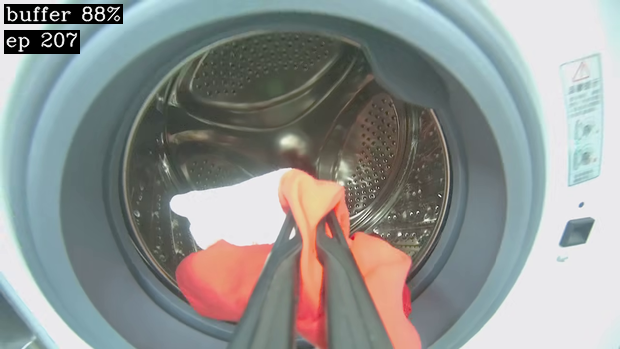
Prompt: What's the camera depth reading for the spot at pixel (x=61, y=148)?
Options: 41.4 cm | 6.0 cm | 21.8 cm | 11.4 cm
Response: 11.4 cm

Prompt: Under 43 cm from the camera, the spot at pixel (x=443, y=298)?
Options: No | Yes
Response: Yes

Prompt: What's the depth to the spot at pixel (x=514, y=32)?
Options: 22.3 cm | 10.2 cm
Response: 10.2 cm

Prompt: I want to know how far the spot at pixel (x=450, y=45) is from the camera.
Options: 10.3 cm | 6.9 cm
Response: 10.3 cm

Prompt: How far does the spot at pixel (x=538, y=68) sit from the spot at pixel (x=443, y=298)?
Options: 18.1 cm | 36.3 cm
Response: 18.1 cm

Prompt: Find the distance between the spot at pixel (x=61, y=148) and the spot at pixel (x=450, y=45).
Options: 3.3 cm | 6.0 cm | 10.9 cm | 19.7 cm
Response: 19.7 cm

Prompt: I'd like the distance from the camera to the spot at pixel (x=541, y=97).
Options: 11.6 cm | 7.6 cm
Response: 11.6 cm

